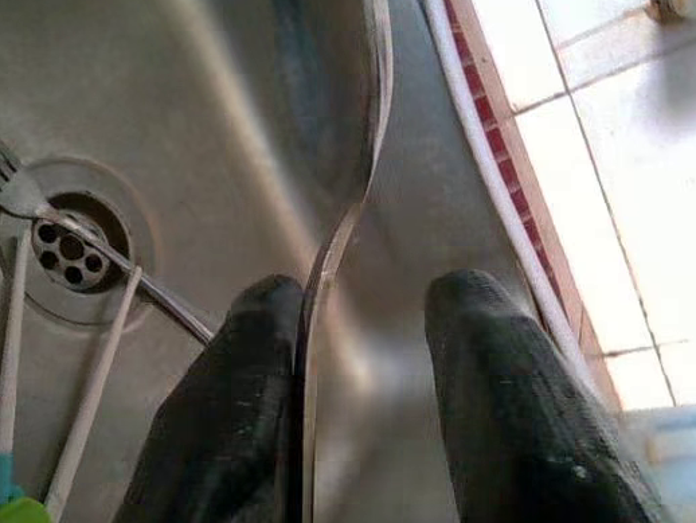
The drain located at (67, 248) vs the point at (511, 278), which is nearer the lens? The drain located at (67, 248) is in front.
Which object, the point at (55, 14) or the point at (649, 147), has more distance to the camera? The point at (649, 147), I'd say.
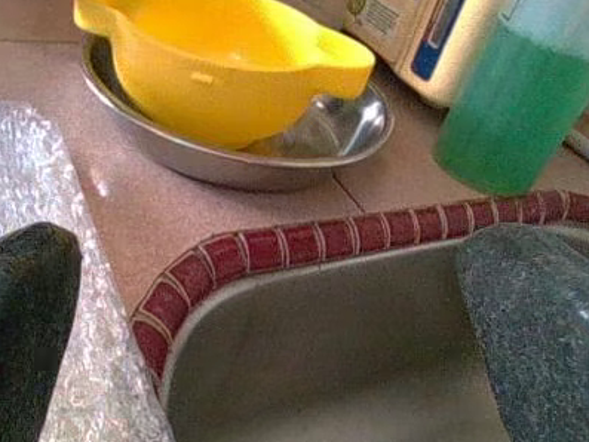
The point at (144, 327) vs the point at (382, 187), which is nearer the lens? The point at (144, 327) is in front.
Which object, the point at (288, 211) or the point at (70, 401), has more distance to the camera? The point at (288, 211), I'd say.
